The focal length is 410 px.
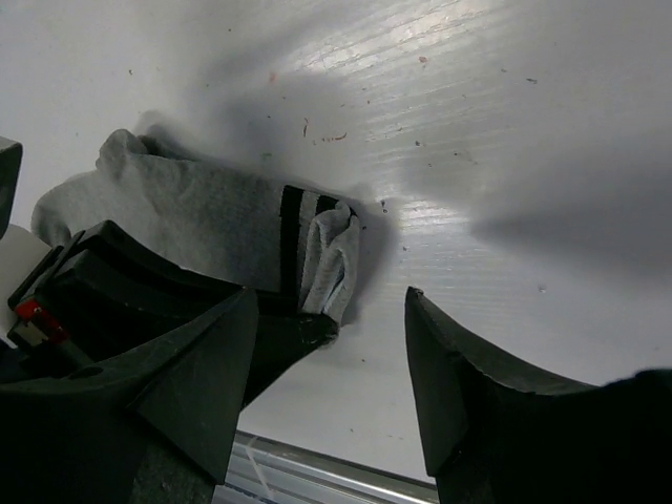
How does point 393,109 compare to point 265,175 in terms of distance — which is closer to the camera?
point 393,109

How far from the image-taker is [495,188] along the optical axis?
161mm

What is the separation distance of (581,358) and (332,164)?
0.138 meters

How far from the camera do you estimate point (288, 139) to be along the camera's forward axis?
0.202 m

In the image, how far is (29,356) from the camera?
149 mm

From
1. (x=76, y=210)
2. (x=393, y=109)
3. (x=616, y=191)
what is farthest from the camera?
(x=76, y=210)

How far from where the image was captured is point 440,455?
93 mm

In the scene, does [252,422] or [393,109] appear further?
[252,422]

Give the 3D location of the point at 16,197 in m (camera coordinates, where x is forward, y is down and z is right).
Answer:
(0.388, -0.049, -0.313)

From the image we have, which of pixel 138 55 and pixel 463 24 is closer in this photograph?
pixel 463 24

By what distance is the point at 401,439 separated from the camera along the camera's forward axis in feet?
0.825

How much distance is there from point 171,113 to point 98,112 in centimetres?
7.4

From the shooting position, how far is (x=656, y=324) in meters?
0.152

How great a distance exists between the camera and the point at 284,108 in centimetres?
19.6

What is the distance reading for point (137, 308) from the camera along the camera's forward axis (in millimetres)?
163

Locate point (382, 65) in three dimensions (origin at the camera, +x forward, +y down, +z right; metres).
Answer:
(0.164, -0.073, 0.015)

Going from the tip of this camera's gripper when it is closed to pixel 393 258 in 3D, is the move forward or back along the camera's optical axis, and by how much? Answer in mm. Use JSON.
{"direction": "forward", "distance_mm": 50}

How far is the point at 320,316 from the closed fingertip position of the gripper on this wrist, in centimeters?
6.3

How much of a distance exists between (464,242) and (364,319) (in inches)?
2.98

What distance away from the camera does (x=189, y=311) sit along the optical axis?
179mm

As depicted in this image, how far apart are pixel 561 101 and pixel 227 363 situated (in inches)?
5.33

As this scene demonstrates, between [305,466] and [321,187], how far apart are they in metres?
0.233

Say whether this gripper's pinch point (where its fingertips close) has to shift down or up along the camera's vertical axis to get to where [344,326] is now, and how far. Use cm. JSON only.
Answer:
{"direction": "down", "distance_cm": 2.5}

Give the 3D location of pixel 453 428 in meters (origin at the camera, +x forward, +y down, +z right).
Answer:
(0.083, 0.036, 0.022)

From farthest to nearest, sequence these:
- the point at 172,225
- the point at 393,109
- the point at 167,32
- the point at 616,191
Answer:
the point at 172,225 → the point at 167,32 → the point at 393,109 → the point at 616,191

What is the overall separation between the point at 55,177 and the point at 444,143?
326 mm

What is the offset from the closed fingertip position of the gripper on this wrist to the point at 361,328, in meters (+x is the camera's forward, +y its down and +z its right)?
(0.080, 0.025, 0.015)
